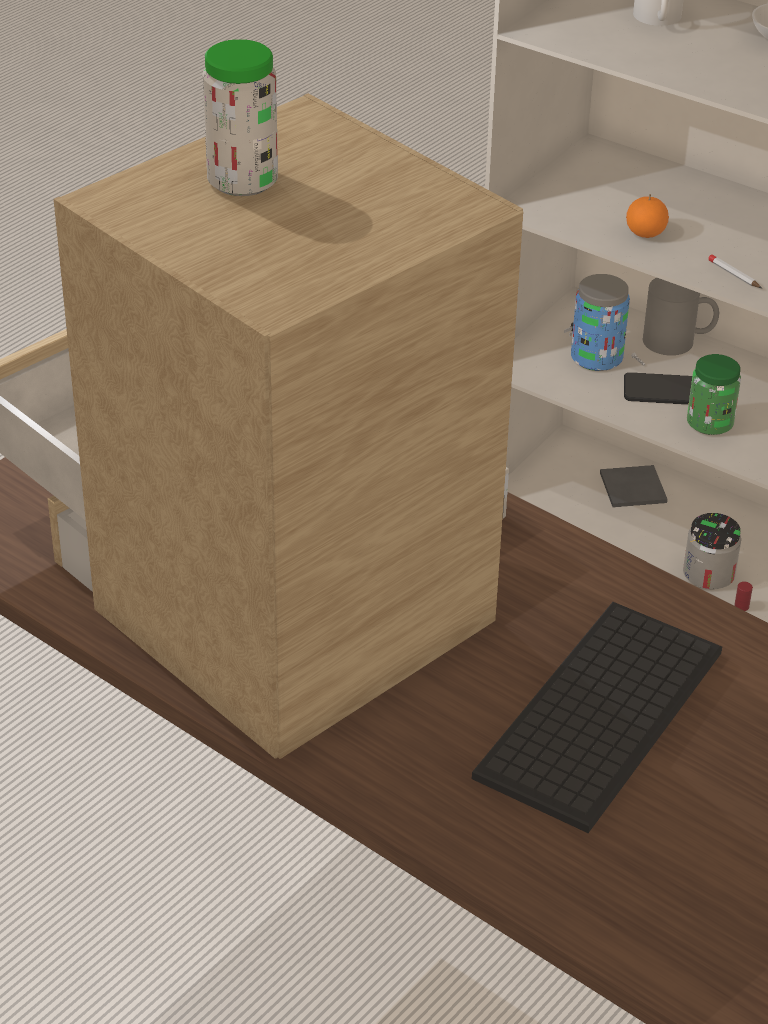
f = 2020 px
### From this vantage point, how far off is the keyboard at (597, 716) (metres)?
~2.05 m

### The jar at (240, 117) — depth (metres)?
~1.82 m

### Depth of pixel (633, 391) from the viewer (metres)?
~3.32 m

### Find the distance between pixel (394, 7) and the camera. [metres]
~5.14 m

### Not the pixel distance, the real one: how far is the jar at (240, 117) from pixel (394, 7) (metres)?
~3.45 m

### Depth of pixel (106, 132) minus depth of pixel (9, 775) (metres)?
~1.55 m

### Depth order question: does pixel (519, 753) come after pixel (197, 743) going away from the camera?
No

